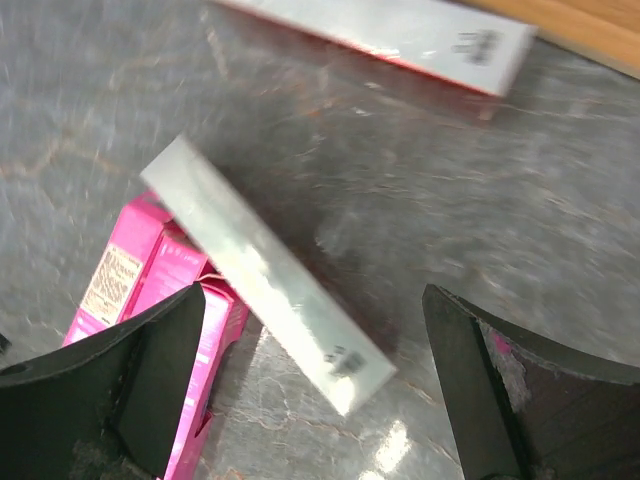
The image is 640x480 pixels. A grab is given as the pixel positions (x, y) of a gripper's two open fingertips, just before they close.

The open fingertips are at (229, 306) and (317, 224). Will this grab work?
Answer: Yes

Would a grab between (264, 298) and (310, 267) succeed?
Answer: No

